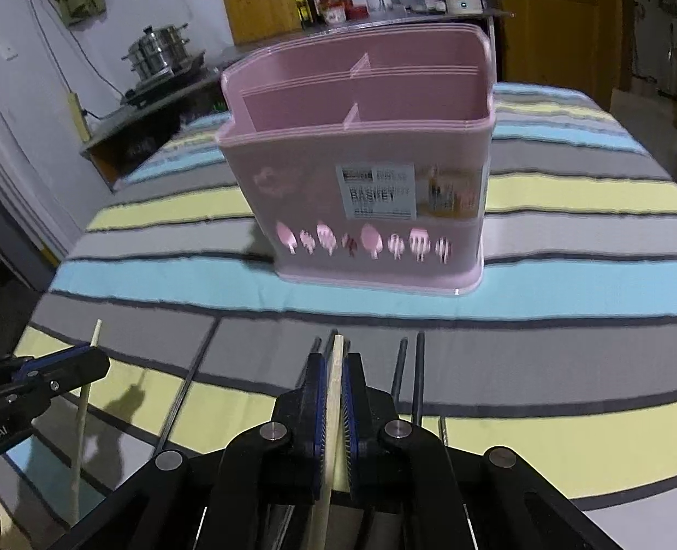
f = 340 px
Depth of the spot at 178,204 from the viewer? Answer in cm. About 34.5 cm
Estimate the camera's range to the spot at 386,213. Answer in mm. About 175 mm
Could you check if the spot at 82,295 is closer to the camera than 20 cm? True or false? False
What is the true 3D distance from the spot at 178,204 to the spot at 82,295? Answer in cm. About 15.2 cm
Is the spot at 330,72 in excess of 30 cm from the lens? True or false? False
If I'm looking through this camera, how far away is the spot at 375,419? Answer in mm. About 83 mm
